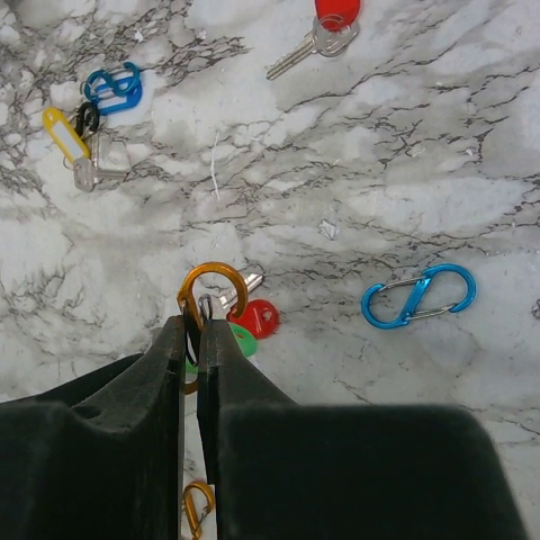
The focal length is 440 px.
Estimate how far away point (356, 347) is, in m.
0.228
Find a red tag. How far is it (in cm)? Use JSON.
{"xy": [259, 320], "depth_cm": 25.5}
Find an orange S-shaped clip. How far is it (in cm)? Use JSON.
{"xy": [191, 516], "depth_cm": 28.6}
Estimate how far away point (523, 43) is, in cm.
18.4
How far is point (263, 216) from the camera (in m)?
0.255
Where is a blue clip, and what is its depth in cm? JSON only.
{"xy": [422, 281], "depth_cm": 20.5}
